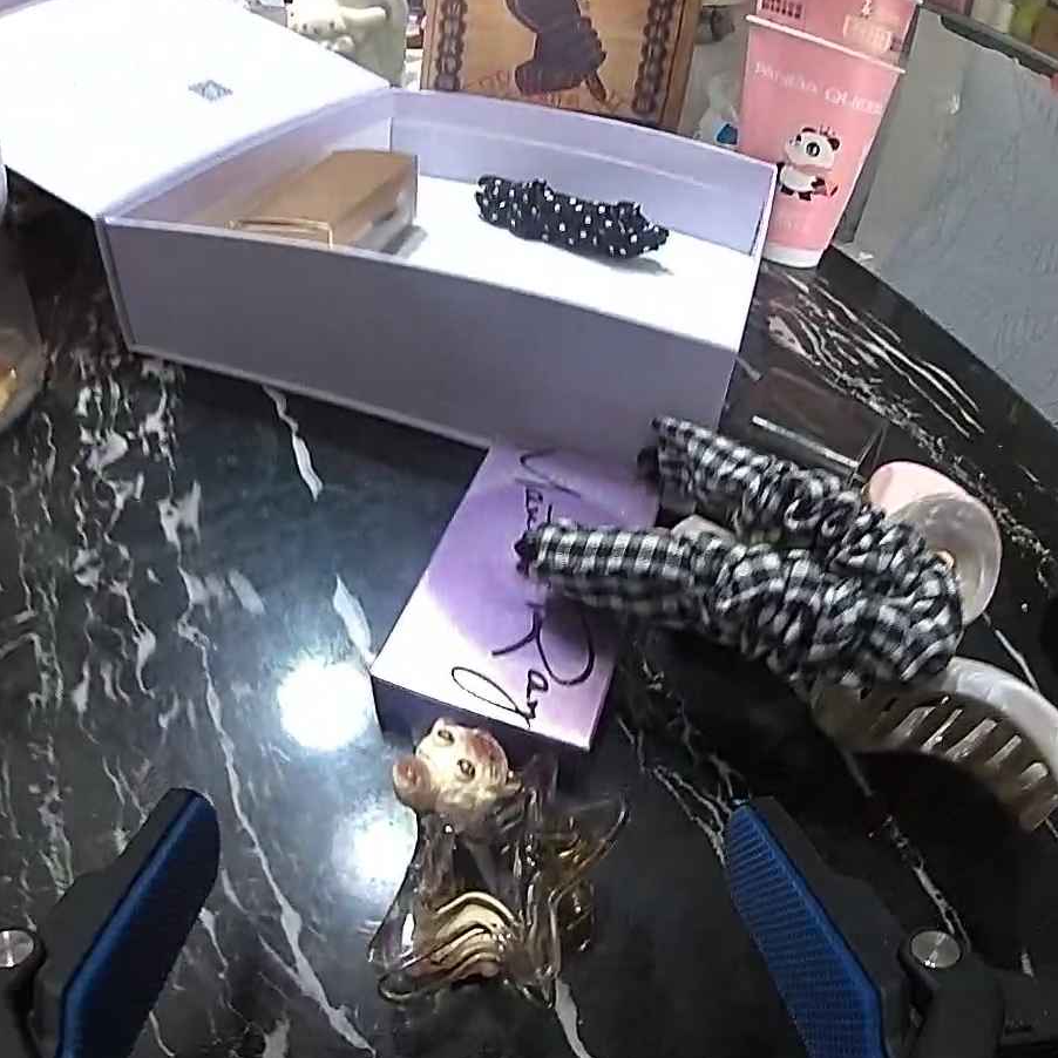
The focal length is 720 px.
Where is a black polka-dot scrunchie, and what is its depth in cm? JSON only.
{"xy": [536, 212], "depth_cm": 30.6}
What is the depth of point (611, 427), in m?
0.20
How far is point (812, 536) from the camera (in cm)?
14.1
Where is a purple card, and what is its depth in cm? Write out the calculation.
Position in the image: (510, 657)
Endpoints: (423, 576), (614, 628)
Span in the image = sqrt((614 - 423)**2 + (628 - 576)**2) = 198 px
Physical span ~ 4.6 cm
Depth = focal length * physical span / span in the image = 720 * 4.6 / 198 = 16.7 cm
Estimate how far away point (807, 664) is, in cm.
12.8
